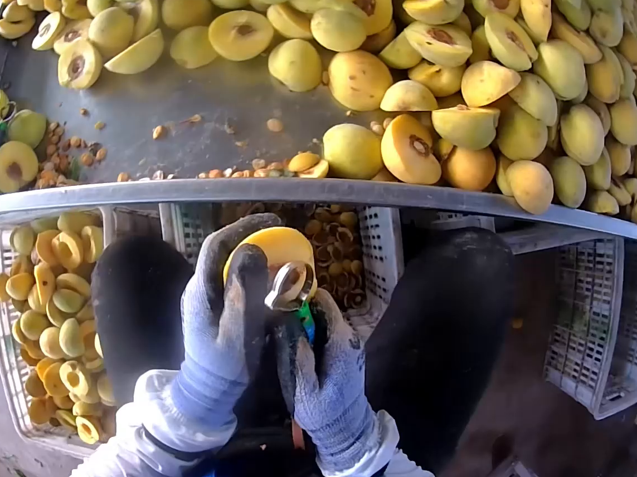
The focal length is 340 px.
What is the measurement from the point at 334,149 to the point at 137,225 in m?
0.451

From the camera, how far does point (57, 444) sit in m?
0.462

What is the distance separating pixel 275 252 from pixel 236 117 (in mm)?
217

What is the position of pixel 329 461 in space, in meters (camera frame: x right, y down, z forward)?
(0.019, 0.181, 0.239)

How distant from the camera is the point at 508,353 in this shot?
0.739 metres

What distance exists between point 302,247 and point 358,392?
0.117m

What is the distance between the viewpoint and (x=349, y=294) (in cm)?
73.5

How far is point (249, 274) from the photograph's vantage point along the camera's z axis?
201 millimetres

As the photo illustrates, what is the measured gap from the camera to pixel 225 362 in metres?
0.204

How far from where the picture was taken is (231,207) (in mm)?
738

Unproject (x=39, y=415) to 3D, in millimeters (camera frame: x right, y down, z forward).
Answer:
(-610, 402, 501)

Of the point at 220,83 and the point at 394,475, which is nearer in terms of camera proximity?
the point at 394,475

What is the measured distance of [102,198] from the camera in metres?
0.301

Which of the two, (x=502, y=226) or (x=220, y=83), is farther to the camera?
(x=502, y=226)

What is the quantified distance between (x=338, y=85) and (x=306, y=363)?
0.288 metres

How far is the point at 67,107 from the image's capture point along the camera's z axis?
352mm

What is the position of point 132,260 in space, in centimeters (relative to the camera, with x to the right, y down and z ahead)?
(-23.9, 2.6, 39.7)

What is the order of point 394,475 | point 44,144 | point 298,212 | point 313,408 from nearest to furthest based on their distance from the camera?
point 313,408 → point 394,475 → point 44,144 → point 298,212

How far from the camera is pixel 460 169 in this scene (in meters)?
0.343

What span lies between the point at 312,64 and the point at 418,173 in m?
0.164

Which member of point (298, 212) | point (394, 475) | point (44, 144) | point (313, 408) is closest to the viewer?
point (313, 408)

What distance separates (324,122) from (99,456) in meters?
0.409
